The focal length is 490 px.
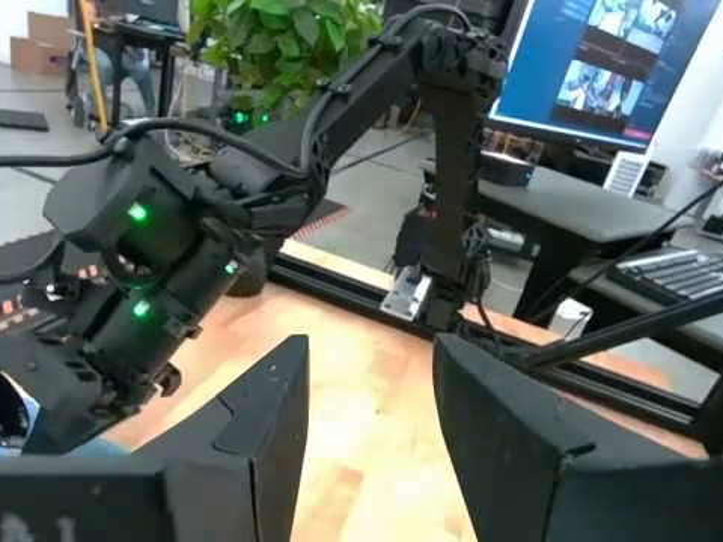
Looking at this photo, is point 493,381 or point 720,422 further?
point 720,422

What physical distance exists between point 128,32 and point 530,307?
12.575 ft

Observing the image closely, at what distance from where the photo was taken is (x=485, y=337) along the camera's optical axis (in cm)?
70.4

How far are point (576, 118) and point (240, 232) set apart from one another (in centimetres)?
102.7

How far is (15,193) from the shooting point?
273.7 centimetres

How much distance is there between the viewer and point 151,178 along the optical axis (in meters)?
0.274

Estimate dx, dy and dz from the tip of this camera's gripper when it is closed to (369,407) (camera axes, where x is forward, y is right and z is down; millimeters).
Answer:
(422, 6, 128)

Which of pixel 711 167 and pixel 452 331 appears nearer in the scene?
pixel 452 331

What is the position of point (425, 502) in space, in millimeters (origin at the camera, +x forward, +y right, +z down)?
(433, 56, 205)

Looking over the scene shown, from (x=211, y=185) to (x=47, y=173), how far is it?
11.560 ft

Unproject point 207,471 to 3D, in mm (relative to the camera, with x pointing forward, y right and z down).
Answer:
(43, -14, 18)

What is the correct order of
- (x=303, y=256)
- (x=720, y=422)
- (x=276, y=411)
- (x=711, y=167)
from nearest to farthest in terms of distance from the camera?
1. (x=276, y=411)
2. (x=720, y=422)
3. (x=303, y=256)
4. (x=711, y=167)

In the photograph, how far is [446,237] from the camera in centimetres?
62.7

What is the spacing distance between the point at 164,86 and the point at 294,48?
3.943 metres

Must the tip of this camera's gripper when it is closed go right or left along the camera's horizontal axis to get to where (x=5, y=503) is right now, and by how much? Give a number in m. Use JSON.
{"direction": "left", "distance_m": 0.029}

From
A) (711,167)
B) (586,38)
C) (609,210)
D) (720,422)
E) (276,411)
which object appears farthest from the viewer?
(711,167)

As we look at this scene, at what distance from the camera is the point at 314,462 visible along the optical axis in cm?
44.0

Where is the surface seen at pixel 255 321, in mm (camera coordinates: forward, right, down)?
(628, -139, 66)

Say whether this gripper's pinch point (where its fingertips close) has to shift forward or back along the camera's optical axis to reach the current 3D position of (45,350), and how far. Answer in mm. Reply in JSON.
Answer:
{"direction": "forward", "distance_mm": 147}

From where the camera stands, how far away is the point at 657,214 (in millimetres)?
1194

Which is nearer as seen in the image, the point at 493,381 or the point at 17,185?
the point at 493,381

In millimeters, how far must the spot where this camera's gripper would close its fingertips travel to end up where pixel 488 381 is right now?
34

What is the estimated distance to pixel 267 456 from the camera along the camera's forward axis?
64mm

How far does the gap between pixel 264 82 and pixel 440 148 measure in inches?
8.32

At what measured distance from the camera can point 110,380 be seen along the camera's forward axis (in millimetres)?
305

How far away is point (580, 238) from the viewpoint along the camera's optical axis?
93.3 centimetres

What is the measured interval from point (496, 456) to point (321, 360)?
52.1 centimetres
